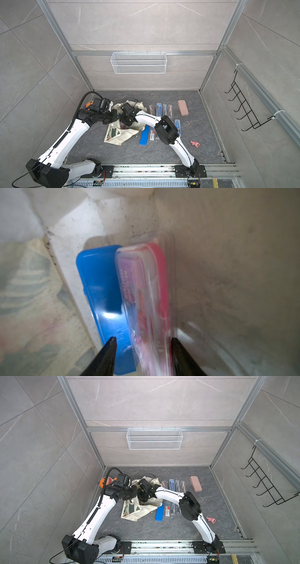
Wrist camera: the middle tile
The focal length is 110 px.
How far ahead of the fingertips is the blue case at x=100, y=285, measured along the gripper's pointing direction? Answer in a sentence.
Answer:
The approach depth from the fingertips to the blue case at x=100, y=285 is about 2.3 centimetres.
If the gripper were to line up with the blue case at x=100, y=285, would it shift left or right? Answer in a sentence.
Answer:
Aligning the TCP with the blue case at x=100, y=285 requires a shift to the left.
Along the tool's up/down axis, how far is the blue case at x=100, y=285 from the gripper's pointing line? Answer in a sentence.
Answer:
To bring the jaws onto the blue case at x=100, y=285 vertically in the wrist view, the gripper should travel 4.1 centimetres up.
